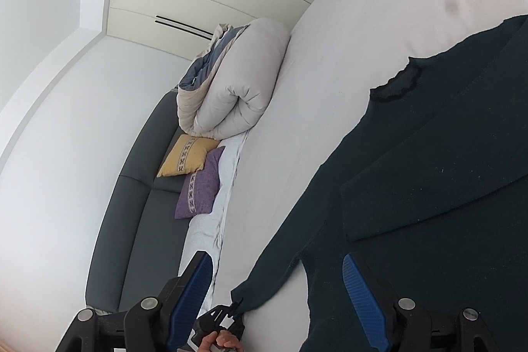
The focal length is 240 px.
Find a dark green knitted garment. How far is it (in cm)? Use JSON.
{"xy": [460, 184], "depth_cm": 22.8}
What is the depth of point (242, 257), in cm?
87.6
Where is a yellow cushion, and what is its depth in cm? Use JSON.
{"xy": [187, 156], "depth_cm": 158.3}
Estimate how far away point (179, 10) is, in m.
1.767
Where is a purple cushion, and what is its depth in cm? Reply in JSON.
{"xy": [200, 187], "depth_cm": 147.4}
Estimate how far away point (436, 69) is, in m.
0.286
